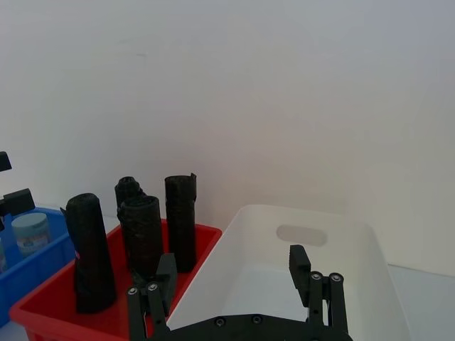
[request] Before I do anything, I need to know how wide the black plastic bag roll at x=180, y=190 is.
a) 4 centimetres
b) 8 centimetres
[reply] a)
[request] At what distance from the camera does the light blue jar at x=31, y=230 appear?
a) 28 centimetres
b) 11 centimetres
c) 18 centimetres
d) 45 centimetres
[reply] d)
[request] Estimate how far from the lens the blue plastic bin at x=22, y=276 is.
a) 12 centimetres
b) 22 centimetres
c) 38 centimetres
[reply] c)
